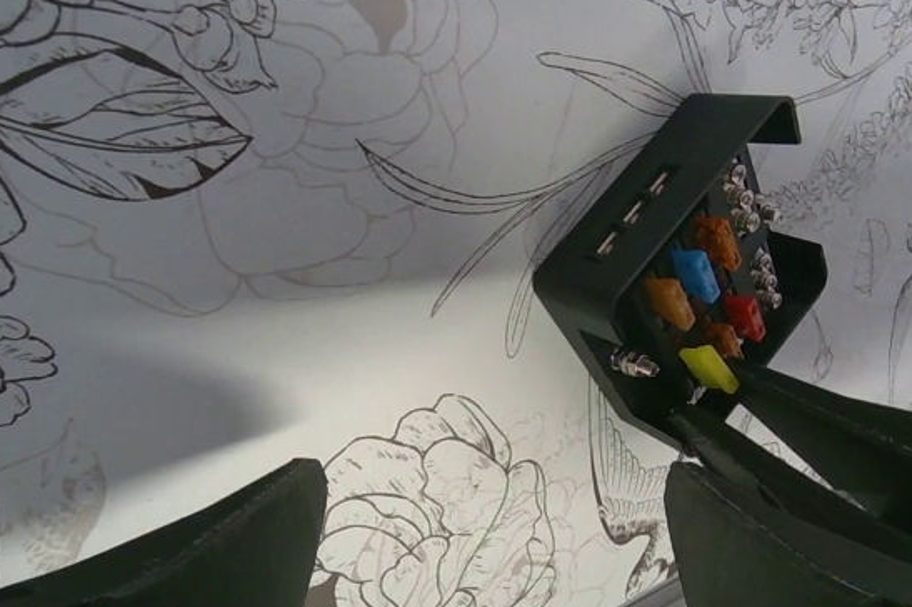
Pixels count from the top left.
how much left or right till im lined up with the yellow fuse seen at x=706, y=362 -> right 73 mm
How far ahead of your fingertips is the yellow fuse seen at x=706, y=362, counting only the way the gripper faces? -> about 61 mm
